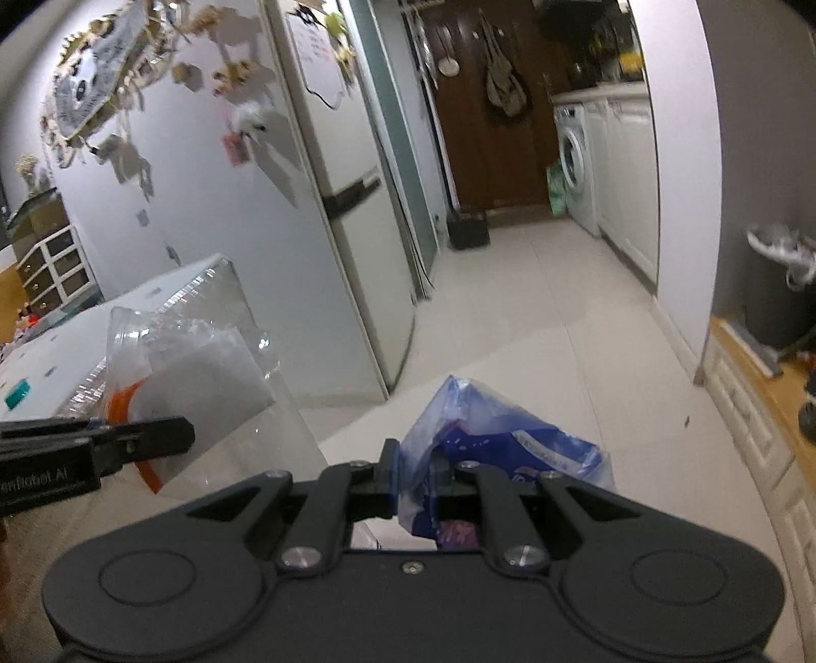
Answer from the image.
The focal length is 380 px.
[request] Tell me if the dark bin at (468, 231) would slide into a 0.4 m opening without touching the sides.
a: Yes b: No
[reply] a
[request] Which is farther from the spot the photo was taken from, the fridge or the dark bin at (468, 231)?
a: the dark bin b: the fridge
[reply] a
